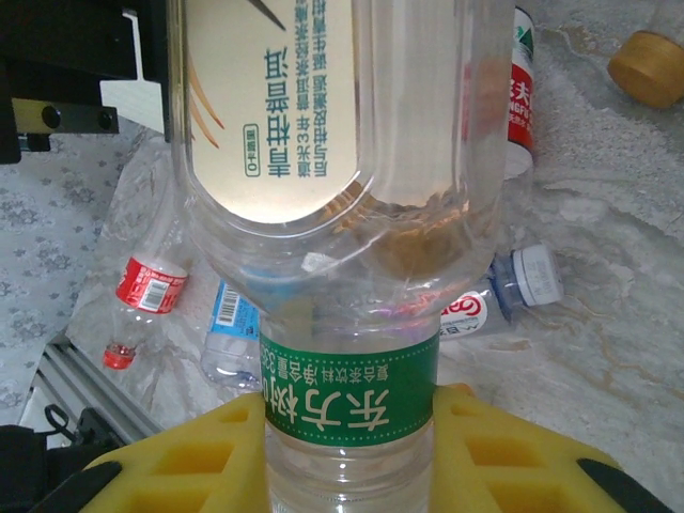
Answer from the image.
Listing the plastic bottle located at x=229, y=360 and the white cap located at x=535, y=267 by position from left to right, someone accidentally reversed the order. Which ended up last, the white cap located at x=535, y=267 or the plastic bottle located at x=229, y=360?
the plastic bottle
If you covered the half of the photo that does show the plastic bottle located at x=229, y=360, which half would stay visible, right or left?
right
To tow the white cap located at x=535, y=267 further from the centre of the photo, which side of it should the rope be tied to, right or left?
right
